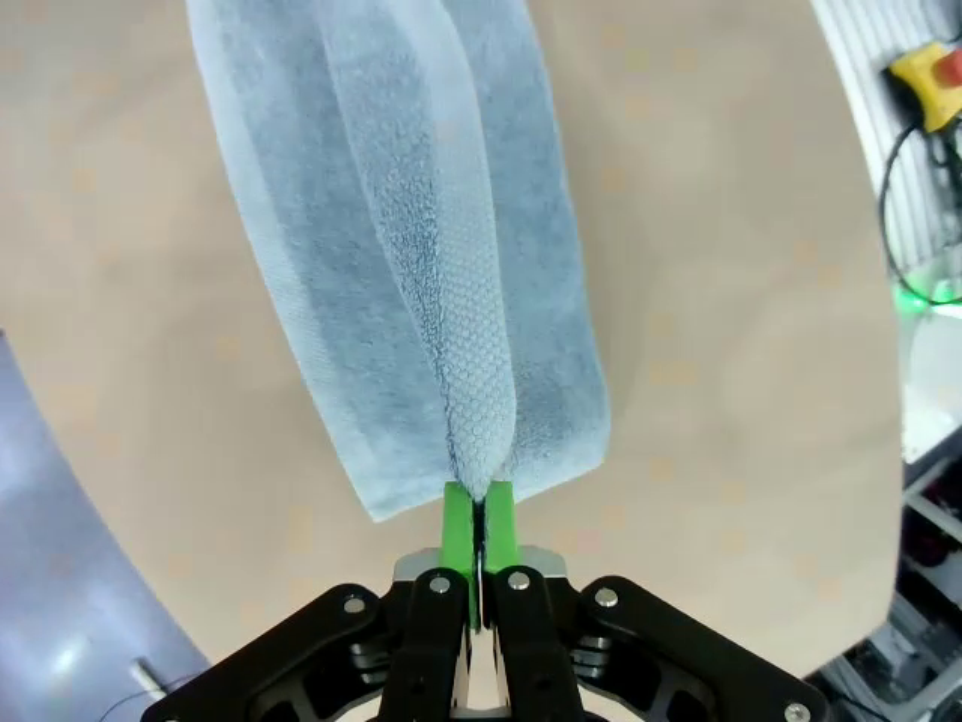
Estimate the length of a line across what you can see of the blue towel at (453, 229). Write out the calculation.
Actual span ≈ 17.5 cm
Edges: (260, 267), (570, 207)
Apparent span = sqrt((570 - 260)^2 + (267 - 207)^2) = 316 px
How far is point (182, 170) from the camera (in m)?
0.265
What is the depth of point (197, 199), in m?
0.270
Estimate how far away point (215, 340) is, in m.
0.294
